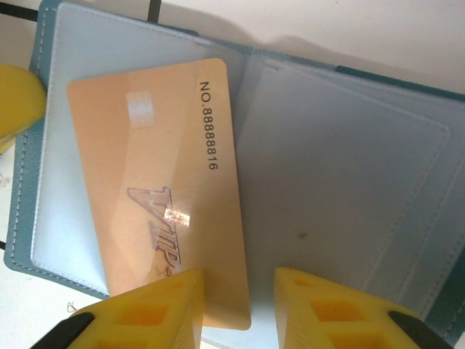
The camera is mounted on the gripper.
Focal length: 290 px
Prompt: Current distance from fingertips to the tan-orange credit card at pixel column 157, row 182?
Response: 1.7 inches.

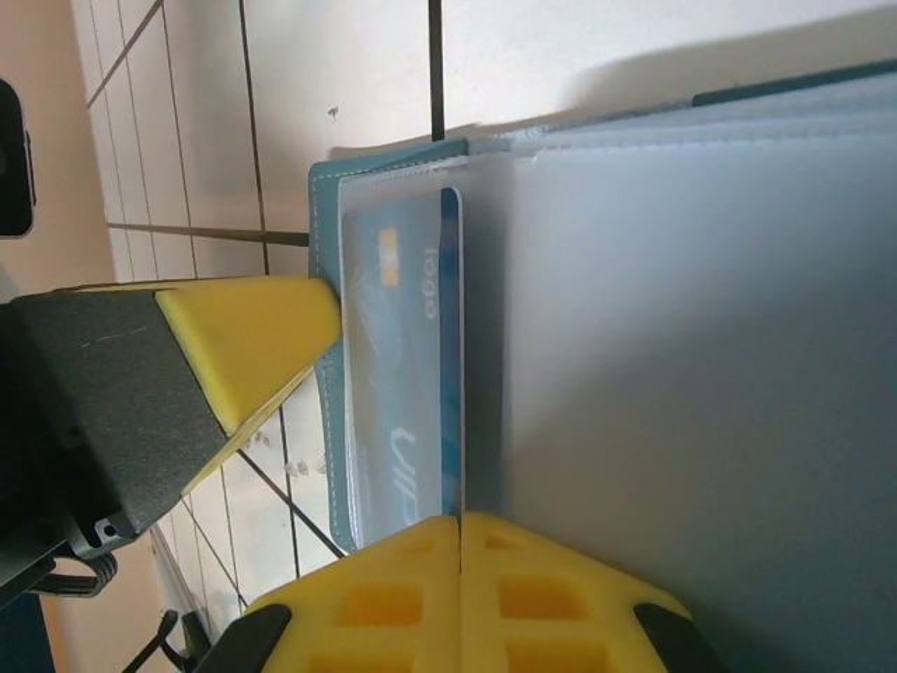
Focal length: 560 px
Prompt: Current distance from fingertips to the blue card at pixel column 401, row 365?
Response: 1.4 inches.

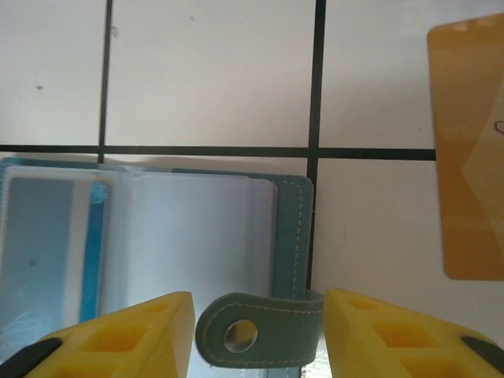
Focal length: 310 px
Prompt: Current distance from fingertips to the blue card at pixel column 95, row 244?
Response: 3.3 inches.

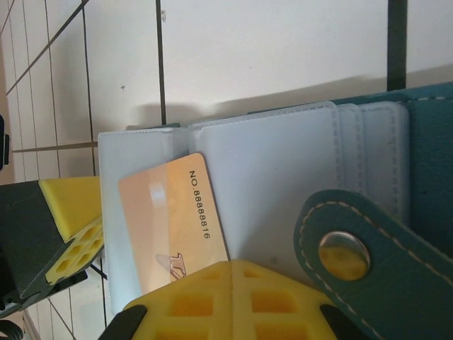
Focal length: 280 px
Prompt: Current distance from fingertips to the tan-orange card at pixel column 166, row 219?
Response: 1.4 inches.

